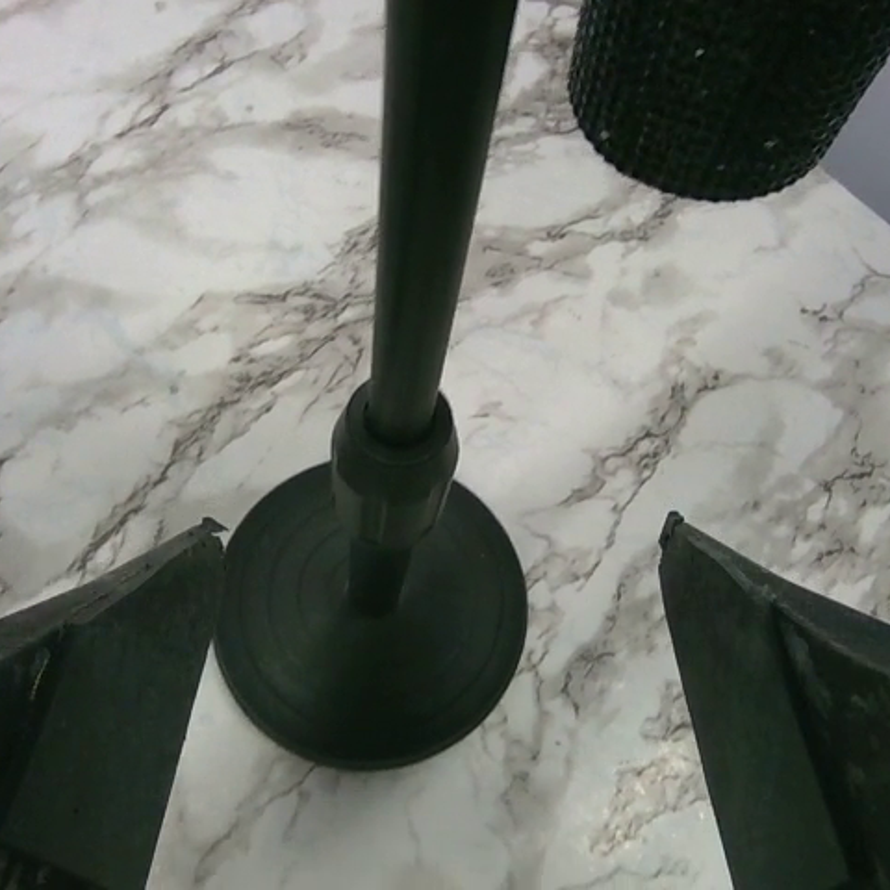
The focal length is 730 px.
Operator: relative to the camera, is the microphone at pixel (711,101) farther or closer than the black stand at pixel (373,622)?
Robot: closer
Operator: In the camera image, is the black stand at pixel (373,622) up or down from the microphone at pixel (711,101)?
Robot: down
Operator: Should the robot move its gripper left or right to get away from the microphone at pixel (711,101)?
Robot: left
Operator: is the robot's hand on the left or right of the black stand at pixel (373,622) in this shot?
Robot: right
